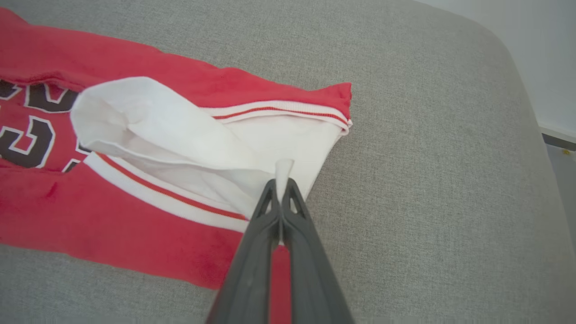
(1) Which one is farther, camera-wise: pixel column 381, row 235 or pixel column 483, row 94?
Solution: pixel column 483, row 94
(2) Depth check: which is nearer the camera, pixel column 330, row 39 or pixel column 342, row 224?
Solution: pixel column 342, row 224
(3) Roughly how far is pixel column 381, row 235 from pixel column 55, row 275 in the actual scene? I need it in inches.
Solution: 9.1 inches
